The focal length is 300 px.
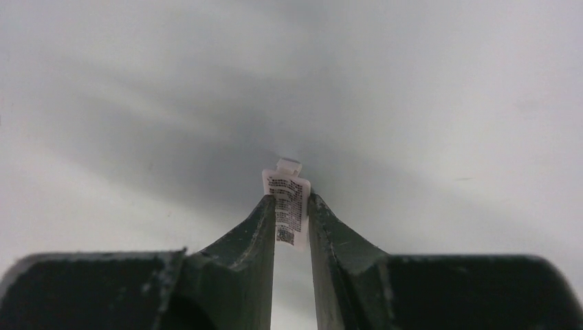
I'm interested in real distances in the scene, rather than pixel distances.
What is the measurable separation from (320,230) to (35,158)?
207mm

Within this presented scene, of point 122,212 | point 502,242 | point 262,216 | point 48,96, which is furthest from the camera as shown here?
point 122,212

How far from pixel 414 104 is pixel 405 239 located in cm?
7.1

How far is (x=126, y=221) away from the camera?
8.08 inches

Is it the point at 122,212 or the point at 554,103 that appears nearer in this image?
the point at 554,103

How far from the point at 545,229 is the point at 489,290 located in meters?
0.13

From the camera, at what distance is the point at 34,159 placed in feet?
0.64

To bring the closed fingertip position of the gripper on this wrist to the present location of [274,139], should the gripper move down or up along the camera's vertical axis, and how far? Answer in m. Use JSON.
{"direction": "up", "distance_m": 0.029}

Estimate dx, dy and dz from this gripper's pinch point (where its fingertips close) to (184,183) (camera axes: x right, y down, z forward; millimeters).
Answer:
(-62, -7, 18)

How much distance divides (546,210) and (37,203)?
0.32m

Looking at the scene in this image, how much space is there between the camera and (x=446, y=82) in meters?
0.10

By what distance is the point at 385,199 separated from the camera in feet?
0.45

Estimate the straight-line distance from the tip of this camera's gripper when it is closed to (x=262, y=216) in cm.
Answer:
4.3

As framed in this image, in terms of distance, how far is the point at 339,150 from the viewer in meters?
0.13

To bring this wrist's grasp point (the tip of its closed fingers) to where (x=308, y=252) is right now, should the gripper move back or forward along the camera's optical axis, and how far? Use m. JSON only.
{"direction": "forward", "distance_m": 0.022}

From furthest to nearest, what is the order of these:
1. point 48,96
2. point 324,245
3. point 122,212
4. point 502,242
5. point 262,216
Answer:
point 122,212 → point 48,96 → point 502,242 → point 262,216 → point 324,245

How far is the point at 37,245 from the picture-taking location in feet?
0.88

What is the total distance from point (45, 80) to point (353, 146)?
6.43 inches

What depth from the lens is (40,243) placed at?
0.862 ft

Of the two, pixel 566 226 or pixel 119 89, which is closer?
pixel 566 226

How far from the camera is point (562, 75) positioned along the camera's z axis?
93 millimetres

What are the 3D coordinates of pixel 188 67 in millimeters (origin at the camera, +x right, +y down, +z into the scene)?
(-46, -43, 127)

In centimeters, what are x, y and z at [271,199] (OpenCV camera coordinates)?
(-1.0, 1.5, 13.3)

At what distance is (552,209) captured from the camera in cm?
11.8

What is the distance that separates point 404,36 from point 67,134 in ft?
0.62

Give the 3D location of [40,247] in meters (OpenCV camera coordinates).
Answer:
(-0.232, 0.074, 0.268)

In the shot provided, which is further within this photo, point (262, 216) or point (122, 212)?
point (122, 212)
